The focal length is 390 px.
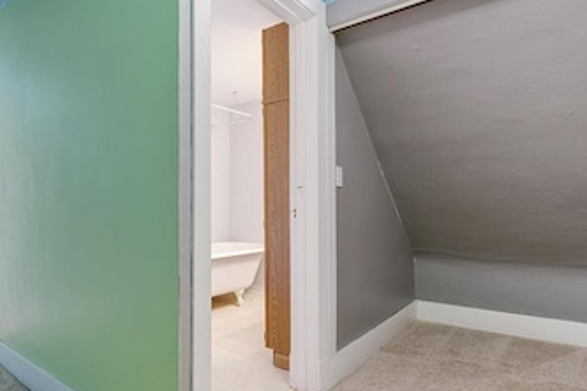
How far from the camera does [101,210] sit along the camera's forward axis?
4.65ft

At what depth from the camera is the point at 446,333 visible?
294 centimetres

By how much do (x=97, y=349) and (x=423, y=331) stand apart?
7.57ft

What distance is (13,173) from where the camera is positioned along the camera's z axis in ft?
6.10

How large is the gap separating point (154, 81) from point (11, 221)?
53.1 inches

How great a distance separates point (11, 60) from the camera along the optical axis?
6.27 ft

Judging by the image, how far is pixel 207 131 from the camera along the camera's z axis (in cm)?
130

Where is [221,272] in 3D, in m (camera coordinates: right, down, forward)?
(-0.68, 0.68, 3.29)

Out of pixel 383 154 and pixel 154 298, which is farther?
pixel 383 154

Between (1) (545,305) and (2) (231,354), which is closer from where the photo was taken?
(2) (231,354)

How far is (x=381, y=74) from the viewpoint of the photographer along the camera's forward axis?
2.22 meters

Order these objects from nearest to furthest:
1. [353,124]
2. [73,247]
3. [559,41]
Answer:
[73,247], [559,41], [353,124]

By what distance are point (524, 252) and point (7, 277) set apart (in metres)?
3.19

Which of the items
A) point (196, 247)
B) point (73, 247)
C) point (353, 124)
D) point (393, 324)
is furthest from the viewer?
point (393, 324)

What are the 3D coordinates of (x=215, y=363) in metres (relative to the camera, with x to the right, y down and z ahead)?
(-0.49, 1.02, 2.20)

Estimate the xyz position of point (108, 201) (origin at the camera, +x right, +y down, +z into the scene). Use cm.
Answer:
(-74, 3, 139)

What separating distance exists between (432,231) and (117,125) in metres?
2.27

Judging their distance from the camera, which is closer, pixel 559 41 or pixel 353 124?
pixel 559 41

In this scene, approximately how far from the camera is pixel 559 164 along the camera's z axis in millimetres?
2286

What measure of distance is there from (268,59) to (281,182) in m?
0.74

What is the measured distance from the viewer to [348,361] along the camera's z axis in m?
2.16

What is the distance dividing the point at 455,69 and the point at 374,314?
1.42 meters

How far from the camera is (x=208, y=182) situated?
133 centimetres
